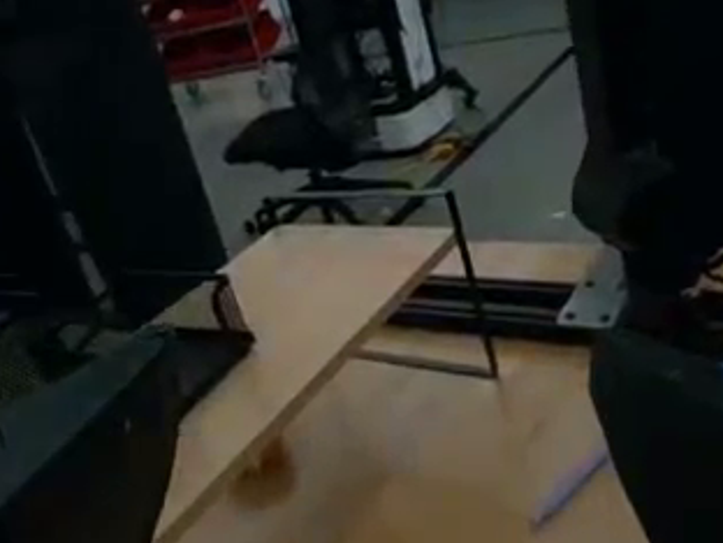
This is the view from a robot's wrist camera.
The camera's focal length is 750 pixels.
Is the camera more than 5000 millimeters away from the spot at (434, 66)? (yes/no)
No.
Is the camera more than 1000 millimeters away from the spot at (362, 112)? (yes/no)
Yes.
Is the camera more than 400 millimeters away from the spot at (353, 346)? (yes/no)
Yes.
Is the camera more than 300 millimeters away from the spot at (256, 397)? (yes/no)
Yes.
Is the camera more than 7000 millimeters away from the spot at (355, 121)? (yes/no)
No.
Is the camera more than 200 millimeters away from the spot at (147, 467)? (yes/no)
No.
